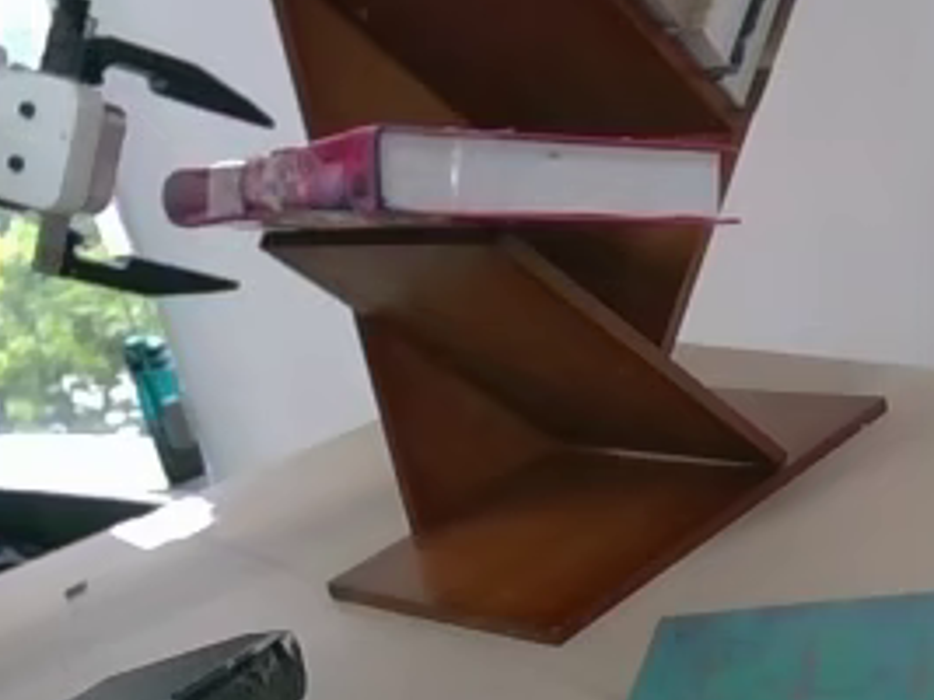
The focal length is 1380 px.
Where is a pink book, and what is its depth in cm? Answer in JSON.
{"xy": [383, 173], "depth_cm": 45.5}
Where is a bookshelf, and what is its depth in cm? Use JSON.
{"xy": [561, 453], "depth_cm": 75.3}
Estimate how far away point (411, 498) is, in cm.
69.5
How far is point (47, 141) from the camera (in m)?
0.520
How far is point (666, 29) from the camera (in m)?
0.570
